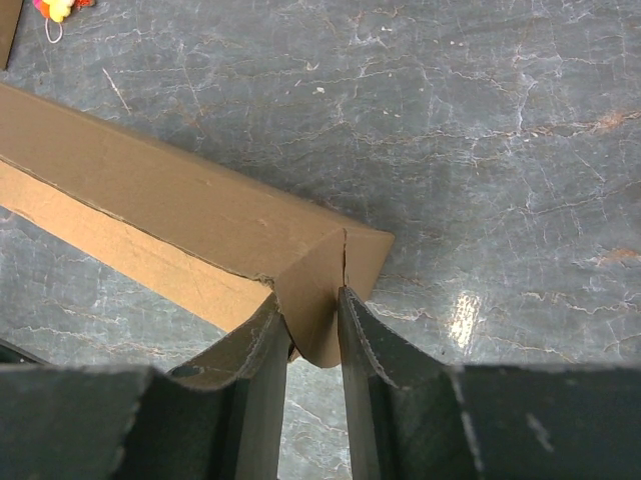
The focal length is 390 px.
Question: If I'm looking through this camera, how far away is the point at (611, 52)? (in millimetres) Roughly is fine.
Answer: 291 millimeters

Question: What's the camera depth reading for the point at (546, 126)? (in millimetres) Roughly is fine.
Answer: 301 millimeters

Question: How long would a straight line from the point at (611, 52) to the point at (275, 158) be? (in millimetres) Roughly is fine.
Answer: 277 millimeters

Question: Which is closer: the point at (442, 57), the point at (381, 374)?
Answer: The point at (381, 374)

Question: Check whether the distance from the camera to the point at (188, 149) is below 600 millimeters.
Answer: Yes

Question: From where this photo was taken, how far away is the point at (453, 189)? (in millimetres) Roughly is fine.
Answer: 319 millimeters

Question: Quick one: depth of the point at (275, 158)? (in millimetres) Roughly is fine.
Answer: 364 millimeters

Question: dist the point at (546, 126) to the point at (442, 57)? (in millimetres) Roughly is fine.
Answer: 101 millimeters

